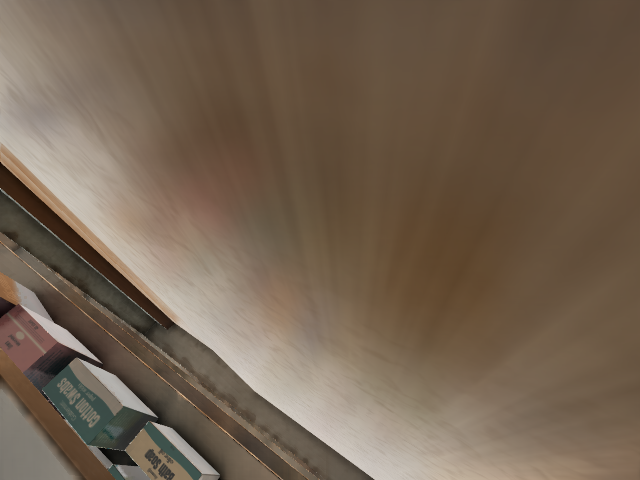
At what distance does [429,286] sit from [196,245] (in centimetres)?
20.9

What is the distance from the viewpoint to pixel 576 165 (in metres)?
0.07

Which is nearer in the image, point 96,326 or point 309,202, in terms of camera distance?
point 309,202

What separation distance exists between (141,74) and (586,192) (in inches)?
6.32

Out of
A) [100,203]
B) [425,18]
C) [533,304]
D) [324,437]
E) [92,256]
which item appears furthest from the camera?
[92,256]

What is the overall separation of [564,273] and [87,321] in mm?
643

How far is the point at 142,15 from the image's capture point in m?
0.10

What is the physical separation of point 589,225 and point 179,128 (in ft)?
0.51

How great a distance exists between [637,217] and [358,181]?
69 mm

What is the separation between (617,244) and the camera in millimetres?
72

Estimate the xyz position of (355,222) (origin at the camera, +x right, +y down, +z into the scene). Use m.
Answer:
(0.014, -0.007, 0.121)

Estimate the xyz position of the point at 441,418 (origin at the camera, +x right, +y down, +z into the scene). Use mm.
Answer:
(95, 139, 235)

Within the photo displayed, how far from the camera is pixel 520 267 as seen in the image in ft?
0.30

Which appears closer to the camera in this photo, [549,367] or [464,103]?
[464,103]

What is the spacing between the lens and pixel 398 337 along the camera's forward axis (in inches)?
6.86

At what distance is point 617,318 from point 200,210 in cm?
20.6

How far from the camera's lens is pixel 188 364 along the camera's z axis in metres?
1.72

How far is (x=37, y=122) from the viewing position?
10.39 inches

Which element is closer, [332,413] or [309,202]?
[309,202]

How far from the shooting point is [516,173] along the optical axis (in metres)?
0.07

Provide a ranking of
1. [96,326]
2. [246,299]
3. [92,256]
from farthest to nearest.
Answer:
[92,256]
[96,326]
[246,299]

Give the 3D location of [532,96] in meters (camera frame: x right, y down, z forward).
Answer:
(0.043, -0.029, 0.061)

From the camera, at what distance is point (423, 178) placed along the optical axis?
0.09 metres
